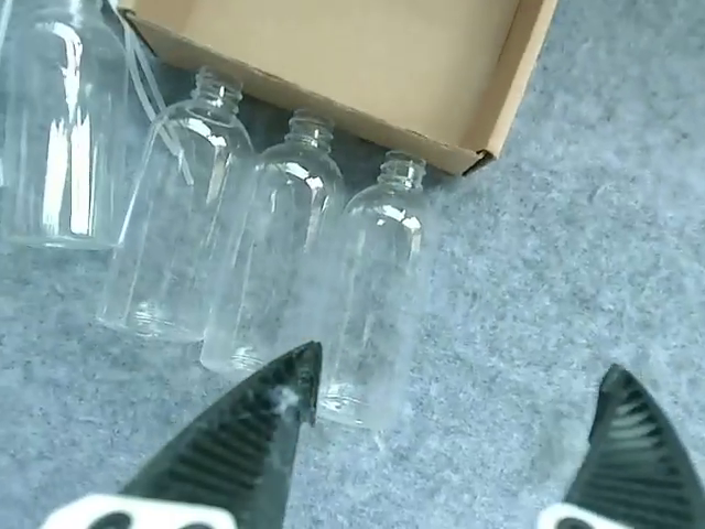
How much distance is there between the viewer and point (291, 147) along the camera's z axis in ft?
0.666

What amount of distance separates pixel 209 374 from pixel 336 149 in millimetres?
116

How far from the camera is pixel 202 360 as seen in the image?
22.0cm

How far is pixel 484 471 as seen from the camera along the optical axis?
0.738 ft

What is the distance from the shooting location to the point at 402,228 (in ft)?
0.743

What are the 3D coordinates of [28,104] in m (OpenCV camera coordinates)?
(-0.150, -0.072, 0.221)

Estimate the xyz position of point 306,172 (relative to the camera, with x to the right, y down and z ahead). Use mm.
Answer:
(-24, -38, 202)

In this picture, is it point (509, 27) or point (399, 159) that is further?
point (509, 27)

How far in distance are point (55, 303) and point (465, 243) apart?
0.603 feet

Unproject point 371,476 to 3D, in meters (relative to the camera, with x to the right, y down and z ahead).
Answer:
(0.003, 0.094, 0.222)

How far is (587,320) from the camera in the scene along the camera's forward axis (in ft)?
0.754

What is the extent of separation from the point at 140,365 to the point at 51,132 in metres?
0.110

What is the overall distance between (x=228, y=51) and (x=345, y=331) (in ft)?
0.452

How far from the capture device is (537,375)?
0.747 ft

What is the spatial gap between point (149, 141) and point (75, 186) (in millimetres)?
39

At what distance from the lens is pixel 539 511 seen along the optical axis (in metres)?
0.225

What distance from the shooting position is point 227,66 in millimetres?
198

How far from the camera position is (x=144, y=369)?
0.218 metres

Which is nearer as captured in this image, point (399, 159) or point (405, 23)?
point (399, 159)

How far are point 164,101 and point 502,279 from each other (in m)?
0.173
